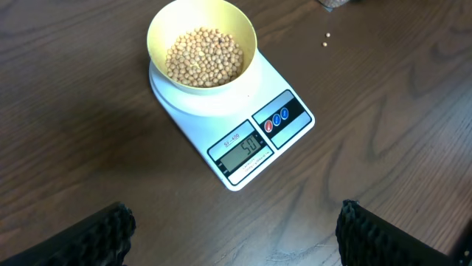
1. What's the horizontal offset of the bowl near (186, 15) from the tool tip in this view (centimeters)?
6.2 centimeters left
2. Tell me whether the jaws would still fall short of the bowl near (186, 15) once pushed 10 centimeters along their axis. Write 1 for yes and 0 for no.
1
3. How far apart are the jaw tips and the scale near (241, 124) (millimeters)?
around 211 millimeters
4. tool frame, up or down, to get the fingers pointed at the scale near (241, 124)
down
